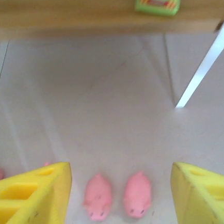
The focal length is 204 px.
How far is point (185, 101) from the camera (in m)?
0.273
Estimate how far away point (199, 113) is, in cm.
28.7
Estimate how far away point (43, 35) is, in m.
0.153
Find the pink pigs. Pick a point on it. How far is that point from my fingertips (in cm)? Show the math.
Where the fingertips would meet: pixel (121, 172), depth ≈ 9.4 cm
Pink pigs: pixel (97, 195), depth ≈ 22.4 cm
Forward = object depth − fingertip depth = 22.4 − 9.4 = 13.0 cm
Right of the fingertips ≈ -2.5 cm
Down from the fingertips ≈ 7.3 cm
Distance = √(forward² + right² + down²) = √(13.0² + (-2.5)² + 7.3²) = 15.1 cm
